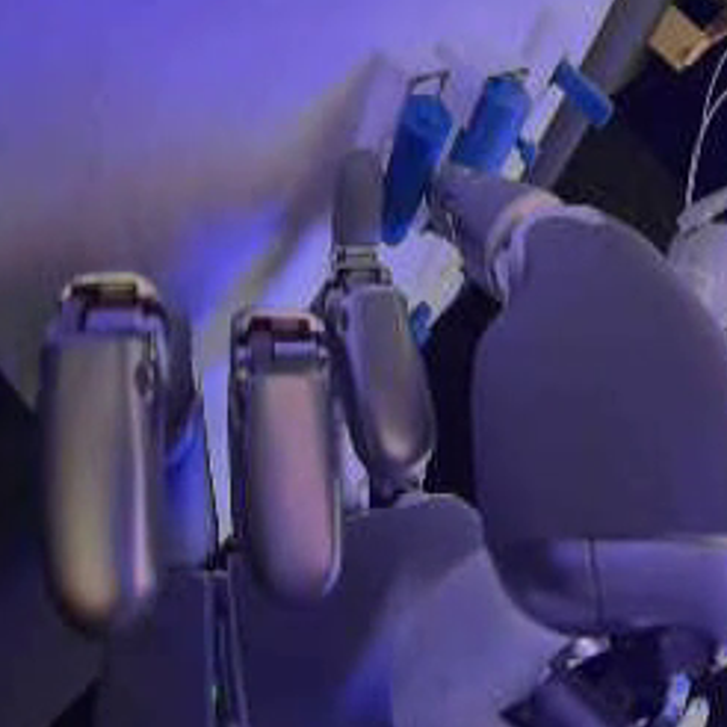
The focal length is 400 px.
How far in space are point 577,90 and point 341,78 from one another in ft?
0.597

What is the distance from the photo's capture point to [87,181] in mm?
65

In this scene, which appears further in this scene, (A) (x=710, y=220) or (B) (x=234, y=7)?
(A) (x=710, y=220)

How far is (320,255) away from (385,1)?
8.2cm

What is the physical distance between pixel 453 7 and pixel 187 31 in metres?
0.089

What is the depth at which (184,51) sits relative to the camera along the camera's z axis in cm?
6.2

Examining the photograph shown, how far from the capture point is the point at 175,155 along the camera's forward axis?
0.077 metres

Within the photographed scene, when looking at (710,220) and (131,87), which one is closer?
(131,87)

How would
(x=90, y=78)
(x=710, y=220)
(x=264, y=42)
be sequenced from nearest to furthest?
(x=90, y=78), (x=264, y=42), (x=710, y=220)

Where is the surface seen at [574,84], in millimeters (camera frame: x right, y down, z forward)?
(127, -135, 193)

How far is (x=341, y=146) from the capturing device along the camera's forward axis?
11.7cm

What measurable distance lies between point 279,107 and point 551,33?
0.176 meters

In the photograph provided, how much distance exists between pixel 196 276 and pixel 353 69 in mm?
64

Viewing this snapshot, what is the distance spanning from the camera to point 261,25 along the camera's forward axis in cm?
7.0

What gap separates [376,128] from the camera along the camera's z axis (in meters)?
0.124

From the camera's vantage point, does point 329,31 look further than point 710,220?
No

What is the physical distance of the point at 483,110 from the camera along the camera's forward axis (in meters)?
0.122

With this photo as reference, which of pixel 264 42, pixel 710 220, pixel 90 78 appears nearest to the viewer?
pixel 90 78

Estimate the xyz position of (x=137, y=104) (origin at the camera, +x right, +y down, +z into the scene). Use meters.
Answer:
(-0.044, -0.036, 0.063)

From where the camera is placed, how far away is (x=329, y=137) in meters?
0.110

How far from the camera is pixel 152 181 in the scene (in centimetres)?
7.7

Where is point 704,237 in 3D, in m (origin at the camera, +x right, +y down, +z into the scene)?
(0.316, -0.082, 0.272)

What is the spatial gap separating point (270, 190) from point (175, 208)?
0.098 ft
